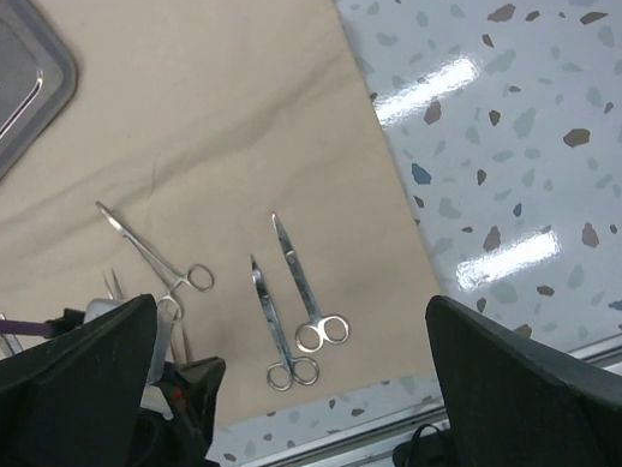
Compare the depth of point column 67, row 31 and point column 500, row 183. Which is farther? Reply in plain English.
Depth comparison of point column 67, row 31 and point column 500, row 183: the farther is point column 67, row 31.

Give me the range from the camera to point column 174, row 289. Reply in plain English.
Looking through the camera, point column 174, row 289 is about 468 mm away.

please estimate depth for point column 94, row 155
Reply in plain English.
The distance between the lens and point column 94, row 155 is 469 mm.

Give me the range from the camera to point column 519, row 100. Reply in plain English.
The depth of point column 519, row 100 is 389 mm.

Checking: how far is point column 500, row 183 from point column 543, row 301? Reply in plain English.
distance from point column 500, row 183 to point column 543, row 301 is roughly 107 mm

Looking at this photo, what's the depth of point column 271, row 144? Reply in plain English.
Point column 271, row 144 appears at a camera distance of 432 mm.

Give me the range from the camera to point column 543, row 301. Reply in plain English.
The estimated depth of point column 543, row 301 from the camera is 402 mm.

